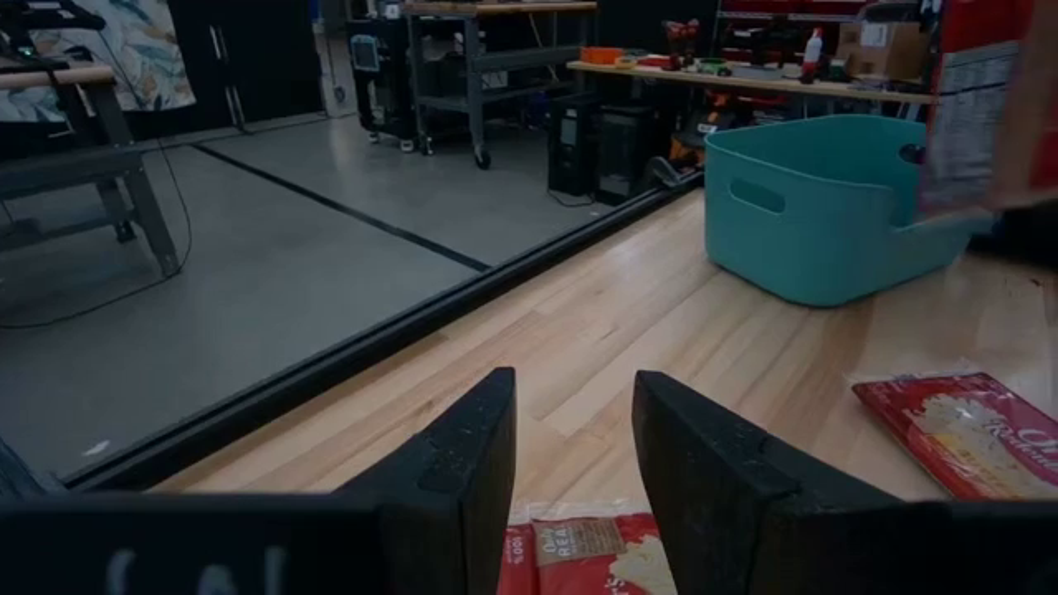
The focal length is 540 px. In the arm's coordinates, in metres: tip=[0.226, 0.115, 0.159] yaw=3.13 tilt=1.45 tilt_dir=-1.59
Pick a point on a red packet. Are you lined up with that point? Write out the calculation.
Red packet: pixel (979, 437)
Spot straight below the gripper: below the image
Offset right in the image: about 0.255 m
Offset up in the image: about 0.152 m
Image right, in the arm's axes = (cos(yaw), sin(yaw)) = (cos(3.13), sin(3.13)) = (-1.000, 0.012)
Image up, in the arm's axes = (-sin(yaw), cos(yaw)) = (-0.012, -1.000)
Move = offset right * image right + offset up * image up = 0.255 * (-1.000, 0.012) + 0.152 * (-0.012, -1.000) = (-0.257, -0.149) m
Target = tip + move = (0.226, 0.115) + (-0.257, -0.149) = (-0.031, -0.034) m
Length of the move = sqrt((-0.257)^2 + (-0.149)^2) = 0.297 m
Lined up (within 0.02 m)? 0.297 >= 0.02, so no
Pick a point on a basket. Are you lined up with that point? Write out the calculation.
Basket: pixel (814, 232)
Spot straight below the gripper: below the image
Offset right in the image: about 0.218 m
Offset up in the image: about 0.320 m
Image right, in the arm's axes = (cos(yaw), sin(yaw)) = (cos(3.13), sin(3.13)) = (-1.000, 0.012)
Image up, in the arm's axes = (-sin(yaw), cos(yaw)) = (-0.012, -1.000)
Move = offset right * image right + offset up * image up = 0.218 * (-1.000, 0.012) + 0.320 * (-0.012, -1.000) = (-0.222, -0.317) m
Target = tip + move = (0.226, 0.115) + (-0.222, -0.317) = (0.004, -0.202) m
Length of the move = sqrt((-0.222)^2 + (-0.317)^2) = 0.387 m
Lined up (within 0.02 m)? 0.387 >= 0.02, so no
